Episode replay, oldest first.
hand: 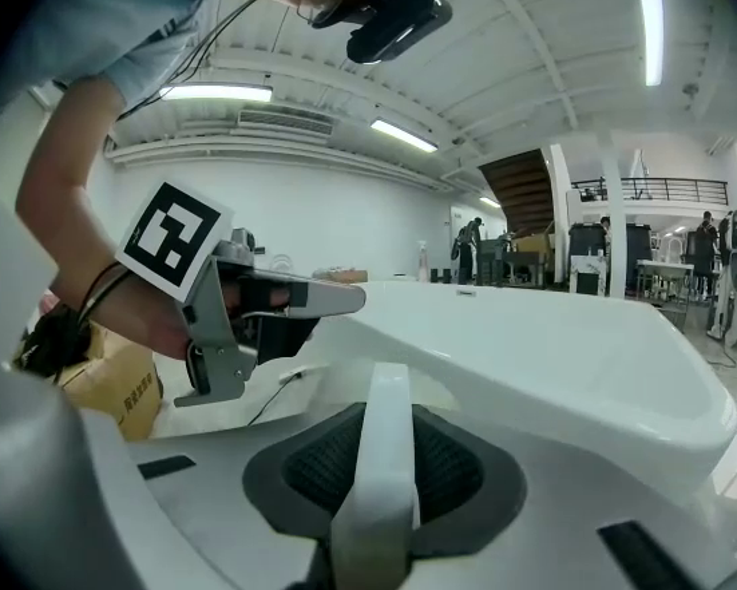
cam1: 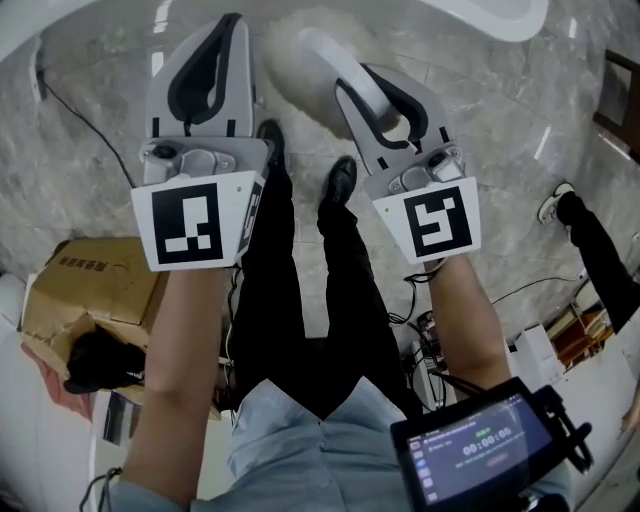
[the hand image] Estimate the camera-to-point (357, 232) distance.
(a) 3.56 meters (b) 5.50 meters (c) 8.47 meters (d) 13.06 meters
a
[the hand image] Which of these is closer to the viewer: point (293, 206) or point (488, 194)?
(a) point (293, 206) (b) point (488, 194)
a
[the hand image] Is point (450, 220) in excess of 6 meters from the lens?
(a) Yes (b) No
b
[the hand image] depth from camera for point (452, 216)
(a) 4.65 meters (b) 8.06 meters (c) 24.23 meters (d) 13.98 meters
a
